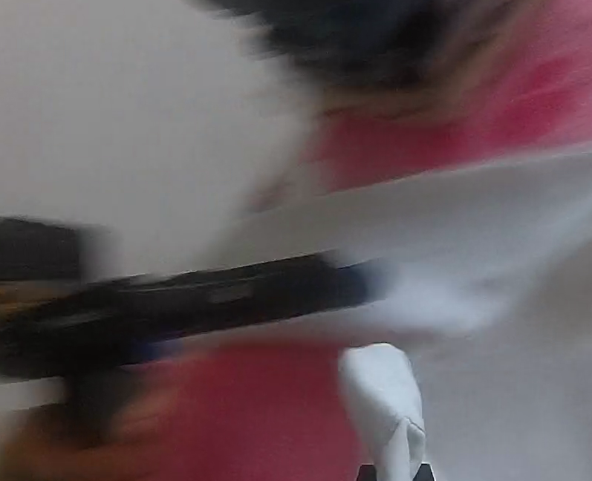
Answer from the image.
<question>How much distance lies between point [80, 169] and point [560, 472], point to point?
A: 115.5 cm
B: 60.3 cm
C: 221.3 cm</question>
<answer>A: 115.5 cm</answer>
<question>Say which is nearer to the lens: point [175, 180] or point [483, 116].
A: point [483, 116]
B: point [175, 180]</question>
<answer>A: point [483, 116]</answer>
<question>Where along the depth axis is point [226, 410], counting from the camera?
A: 21.7 cm
B: 34.0 cm</question>
<answer>B: 34.0 cm</answer>
<question>How far away does point [80, 169] sit from the point where this was shot?
A: 223.4 cm
B: 114.2 cm</question>
<answer>B: 114.2 cm</answer>
<question>Which of these is closer to the viewer: point [273, 290] or point [402, 190]?
A: point [273, 290]
B: point [402, 190]</question>
<answer>A: point [273, 290]</answer>
